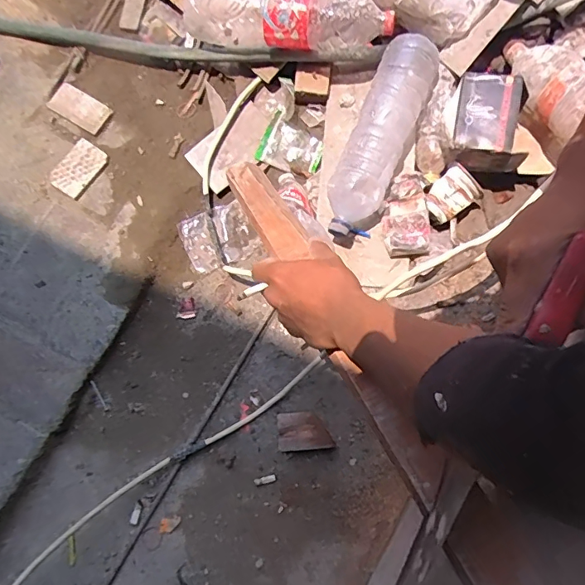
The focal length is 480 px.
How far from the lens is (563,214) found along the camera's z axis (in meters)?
0.330

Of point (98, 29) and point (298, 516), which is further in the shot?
point (98, 29)

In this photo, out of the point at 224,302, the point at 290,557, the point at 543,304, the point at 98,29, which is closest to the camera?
the point at 543,304

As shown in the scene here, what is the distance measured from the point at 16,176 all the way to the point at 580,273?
2.751ft

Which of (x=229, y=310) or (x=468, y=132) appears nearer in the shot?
(x=468, y=132)

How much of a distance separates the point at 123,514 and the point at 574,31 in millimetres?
988

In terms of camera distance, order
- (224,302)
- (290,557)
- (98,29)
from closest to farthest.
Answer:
(290,557), (224,302), (98,29)

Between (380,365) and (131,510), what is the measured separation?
1.519 feet

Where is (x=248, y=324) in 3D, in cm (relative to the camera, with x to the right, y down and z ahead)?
(-7.0, 5.0, 76.3)

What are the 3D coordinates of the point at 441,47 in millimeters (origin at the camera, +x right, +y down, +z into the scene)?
(232, -382, 755)

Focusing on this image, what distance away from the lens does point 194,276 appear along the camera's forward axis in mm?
782

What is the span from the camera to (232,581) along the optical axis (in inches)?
26.63

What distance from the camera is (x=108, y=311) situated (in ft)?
2.438

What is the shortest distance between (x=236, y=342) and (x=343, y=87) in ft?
1.498

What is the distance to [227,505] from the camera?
2.295 ft

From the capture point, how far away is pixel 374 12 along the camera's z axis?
2.317ft

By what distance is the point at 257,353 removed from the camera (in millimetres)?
753

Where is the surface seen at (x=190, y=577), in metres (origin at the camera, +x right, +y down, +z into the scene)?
(-0.143, 0.398, 0.677)

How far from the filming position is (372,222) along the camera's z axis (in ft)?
2.521

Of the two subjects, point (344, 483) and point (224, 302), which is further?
point (224, 302)

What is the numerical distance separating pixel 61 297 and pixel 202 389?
0.263m

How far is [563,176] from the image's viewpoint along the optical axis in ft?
1.170

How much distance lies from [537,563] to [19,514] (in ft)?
2.233
